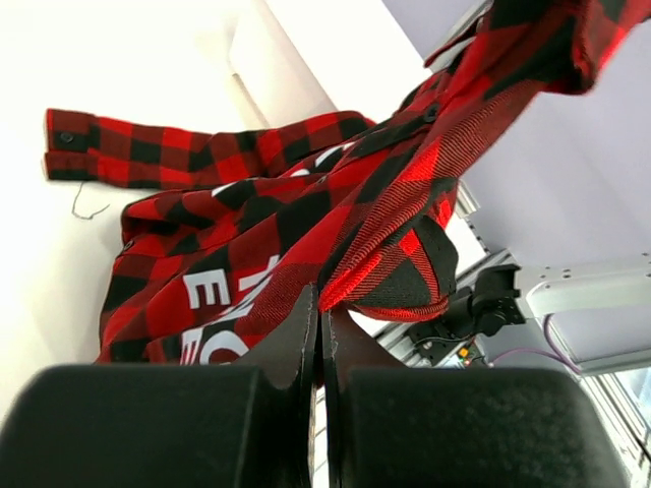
I'm wondering how far pixel (56,171) is from pixel (20,86). Give it in centimetres. Use a full sentence.
Answer:
In the real scene, pixel (20,86) and pixel (56,171) are separated by 12.3 centimetres, point to point.
How far is pixel (56,171) from me, looking through this camera? Give it in centimetres. Use a full sentence.
Answer:
Pixel (56,171) appears at a camera distance of 44.0 centimetres.
Depth reading at pixel (154,222)? Give it in centimetres. Use a full sentence.
Answer:
The camera is separated from pixel (154,222) by 41.9 centimetres.
For this image, determine the depth of pixel (20,86). Give it in centimetres. Use a full sentence.
Answer:
The camera sees pixel (20,86) at a depth of 46.5 centimetres.
How far apart, point to point, are pixel (406,28) and pixel (154,222)? Give it in centimetres. Use a full sentence.
Answer:
A straight line from pixel (406,28) to pixel (154,222) would be 77.4 centimetres long.
